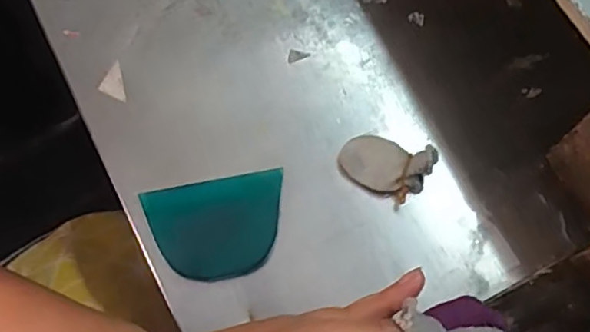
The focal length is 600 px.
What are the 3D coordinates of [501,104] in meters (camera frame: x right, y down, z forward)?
(0.133, -0.040, 0.389)

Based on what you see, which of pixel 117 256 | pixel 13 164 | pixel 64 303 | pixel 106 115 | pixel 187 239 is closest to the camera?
pixel 64 303

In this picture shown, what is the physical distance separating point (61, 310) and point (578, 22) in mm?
287

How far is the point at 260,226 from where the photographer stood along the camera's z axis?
0.357 metres

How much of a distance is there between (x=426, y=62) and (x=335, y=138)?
0.082 metres

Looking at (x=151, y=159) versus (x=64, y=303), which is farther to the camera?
(x=151, y=159)

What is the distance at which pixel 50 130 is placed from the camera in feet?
2.392

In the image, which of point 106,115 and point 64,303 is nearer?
point 64,303

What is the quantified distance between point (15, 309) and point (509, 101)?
1.027 feet

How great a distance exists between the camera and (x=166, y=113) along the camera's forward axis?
1.277ft

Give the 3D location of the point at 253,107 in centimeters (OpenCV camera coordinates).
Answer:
(-2.7, -3.7, 38.5)

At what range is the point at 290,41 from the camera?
0.403 meters

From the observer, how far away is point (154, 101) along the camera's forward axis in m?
0.394

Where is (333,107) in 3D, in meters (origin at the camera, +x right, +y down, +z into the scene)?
(0.024, -0.037, 0.385)

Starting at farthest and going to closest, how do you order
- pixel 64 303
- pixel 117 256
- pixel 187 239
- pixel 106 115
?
pixel 117 256 → pixel 106 115 → pixel 187 239 → pixel 64 303

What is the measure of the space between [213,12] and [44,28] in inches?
4.42

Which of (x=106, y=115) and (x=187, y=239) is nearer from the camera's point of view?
(x=187, y=239)

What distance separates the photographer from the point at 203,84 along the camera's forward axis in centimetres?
39.3

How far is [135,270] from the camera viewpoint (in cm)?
47.0

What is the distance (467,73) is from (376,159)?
9.4 cm

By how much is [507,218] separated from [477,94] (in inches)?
3.30

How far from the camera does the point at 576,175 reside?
34.5cm

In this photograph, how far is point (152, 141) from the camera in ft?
1.249
